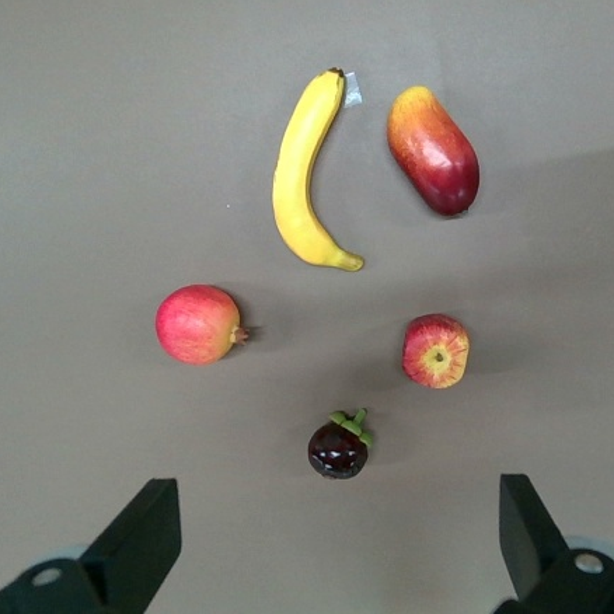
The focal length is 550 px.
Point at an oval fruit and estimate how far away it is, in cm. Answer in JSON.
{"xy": [433, 152], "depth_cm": 47.4}
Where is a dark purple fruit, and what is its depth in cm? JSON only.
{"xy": [339, 445], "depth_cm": 54.0}
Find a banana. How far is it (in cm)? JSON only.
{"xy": [303, 232], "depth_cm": 51.2}
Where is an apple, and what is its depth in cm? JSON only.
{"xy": [436, 339], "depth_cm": 50.3}
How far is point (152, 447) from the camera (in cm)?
59.5
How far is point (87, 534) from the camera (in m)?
0.62
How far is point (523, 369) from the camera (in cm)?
56.7
